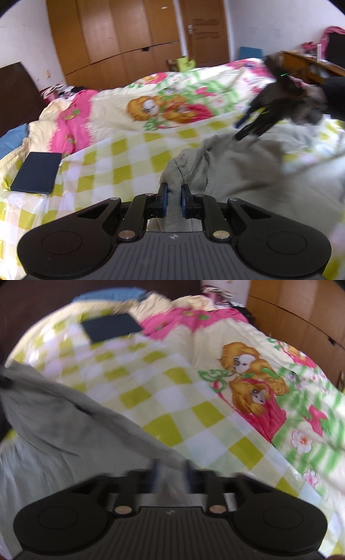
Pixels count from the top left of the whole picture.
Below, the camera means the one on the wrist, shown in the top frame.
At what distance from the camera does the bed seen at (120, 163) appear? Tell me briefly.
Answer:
0.435 meters.
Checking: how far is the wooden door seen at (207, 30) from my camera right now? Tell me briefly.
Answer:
The camera is 2.264 meters from the wooden door seen at (207, 30).
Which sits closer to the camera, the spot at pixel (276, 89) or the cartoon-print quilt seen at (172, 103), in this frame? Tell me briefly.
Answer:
The spot at pixel (276, 89) is in front.
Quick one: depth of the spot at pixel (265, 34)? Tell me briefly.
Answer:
Maybe 1.661 meters.
